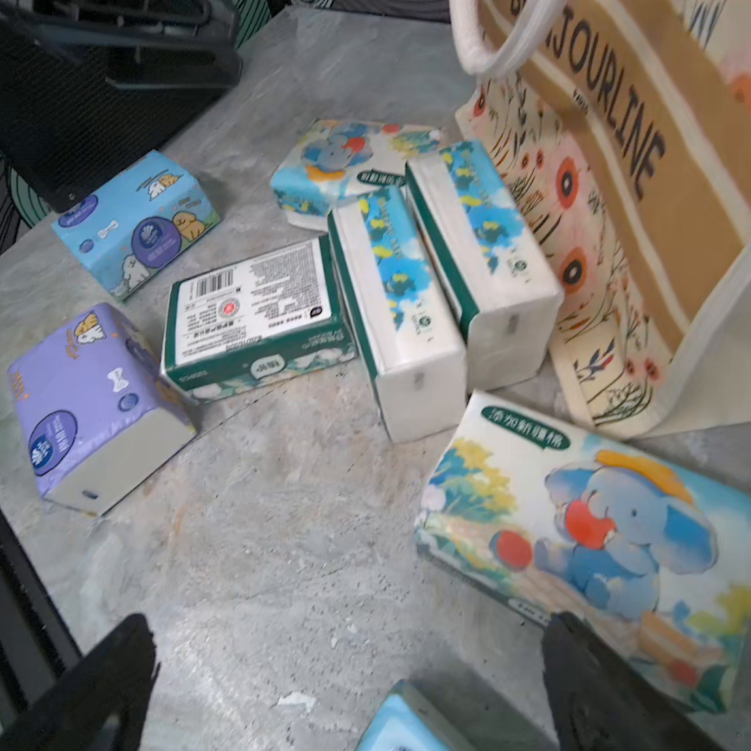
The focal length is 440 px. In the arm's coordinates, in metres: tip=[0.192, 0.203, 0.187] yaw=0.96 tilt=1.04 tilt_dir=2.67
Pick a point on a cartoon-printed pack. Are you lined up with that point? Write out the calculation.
Cartoon-printed pack: pixel (586, 529)
Spot straight below the gripper: (420, 665)
Gap right in the picture: about 0.088 m
Gap up in the picture: about 0.051 m
Picture right, in the arm's axes = (cos(yaw), sin(yaw)) = (cos(0.96), sin(0.96)) = (0.574, 0.819)
Picture up, in the arm's axes = (-sin(yaw), cos(yaw)) = (-0.819, 0.574)
Move = gap right * picture right + gap up * picture up = 0.088 * (0.574, 0.819) + 0.051 * (-0.819, 0.574) = (0.009, 0.101) m
Goal = tip + move = (0.192, 0.203) + (0.009, 0.101) = (0.201, 0.304) m
Distance to move = sqrt(0.009^2 + 0.101^2) = 0.101 m
Lined up (within 0.02 m)? 0.101 >= 0.02, so no
